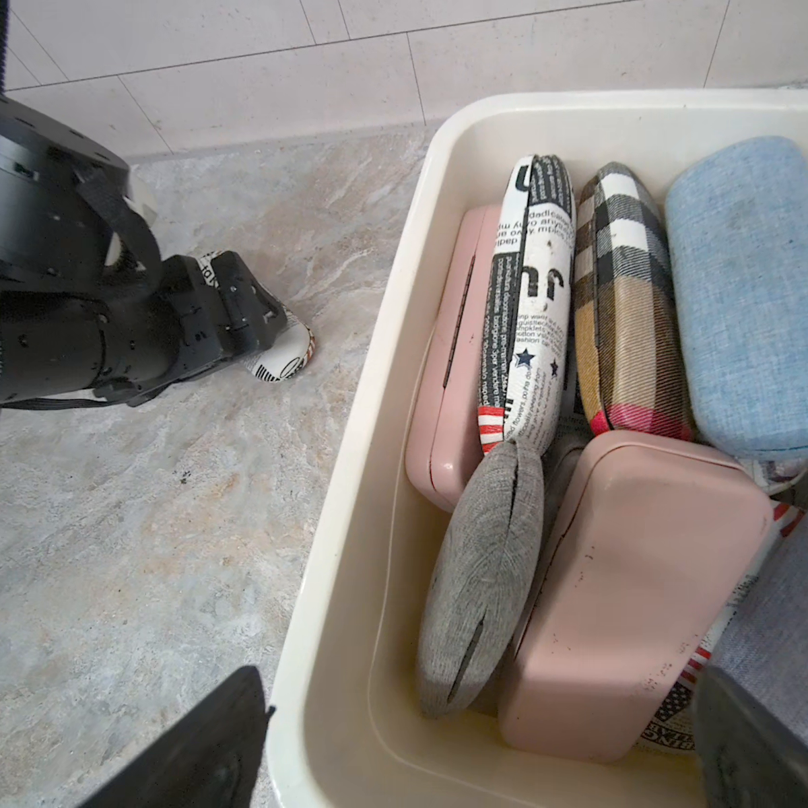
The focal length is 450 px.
the storage box at x=354, y=750 offset from fingertips:
4.8 centimetres to the left, 10.1 centimetres down and 4.6 centimetres forward
the light blue case at x=776, y=329 offset from fingertips:
11.3 centimetres to the right, 4.3 centimetres up and 10.6 centimetres forward
the plaid case at x=623, y=298 offset from fingertips:
6.6 centimetres to the right, 4.6 centimetres up and 14.3 centimetres forward
